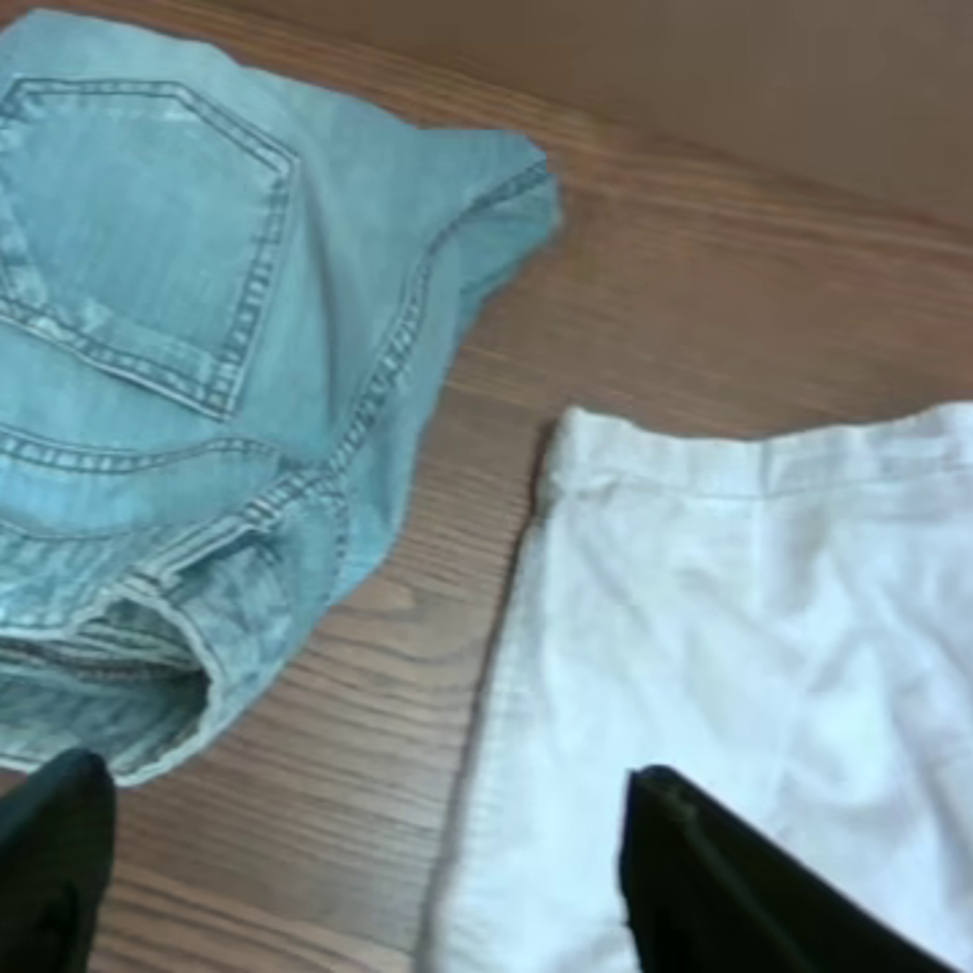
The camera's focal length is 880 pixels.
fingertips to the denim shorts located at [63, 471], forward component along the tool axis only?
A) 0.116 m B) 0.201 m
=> B) 0.201 m
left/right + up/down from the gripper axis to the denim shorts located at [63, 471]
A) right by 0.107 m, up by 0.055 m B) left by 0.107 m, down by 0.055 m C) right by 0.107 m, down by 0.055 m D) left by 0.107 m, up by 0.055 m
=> B) left by 0.107 m, down by 0.055 m
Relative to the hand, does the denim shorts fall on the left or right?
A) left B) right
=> A) left
